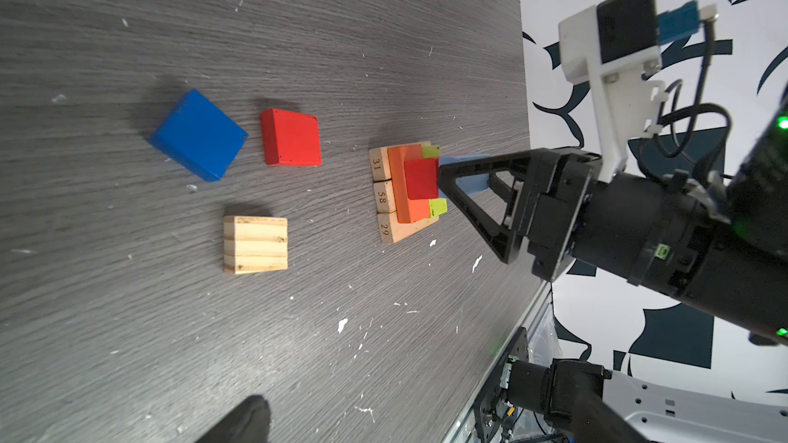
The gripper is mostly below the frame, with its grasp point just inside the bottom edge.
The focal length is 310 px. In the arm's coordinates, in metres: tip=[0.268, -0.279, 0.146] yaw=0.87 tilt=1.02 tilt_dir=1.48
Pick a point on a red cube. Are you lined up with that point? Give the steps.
Red cube: at (292, 144)
Spot straight below the gripper: (220, 342)
Gap right in the image ≈ 0.030 m
Gap up in the image ≈ 0.106 m
Image right, in the arm's axes = (cos(yaw), sin(yaw)) = (cos(0.87), sin(0.87)) = (0.645, 0.764)
Image up, in the arm's axes = (-sin(yaw), cos(yaw)) = (-0.764, 0.645)
Move = gap right × image right + gap up × image up = 0.030 × (0.645, 0.764) + 0.106 × (-0.764, 0.645) = (-0.062, 0.091) m
Goal = tip + move = (0.268, -0.279) + (-0.062, 0.091) = (0.206, -0.188) m
Length of the move = √((-0.062)² + 0.091²) = 0.110 m
Lined up (within 0.02 m)? 0.110 ≥ 0.02, so no
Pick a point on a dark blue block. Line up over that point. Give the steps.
Dark blue block: at (198, 136)
Spot straight below the gripper: (220, 342)
Gap right in the image ≈ -0.019 m
Gap up in the image ≈ 0.097 m
Image right, in the arm's axes = (cos(yaw), sin(yaw)) = (cos(0.87), sin(0.87)) = (0.645, 0.764)
Image up, in the arm's axes = (-sin(yaw), cos(yaw)) = (-0.764, 0.645)
Move = gap right × image right + gap up × image up = -0.019 × (0.645, 0.764) + 0.097 × (-0.764, 0.645) = (-0.086, 0.048) m
Goal = tip + move = (0.268, -0.279) + (-0.086, 0.048) = (0.182, -0.231) m
Length of the move = √((-0.086)² + 0.048²) = 0.098 m
Lined up to begin with (within 0.02 m)? 0.098 ≥ 0.02, so no
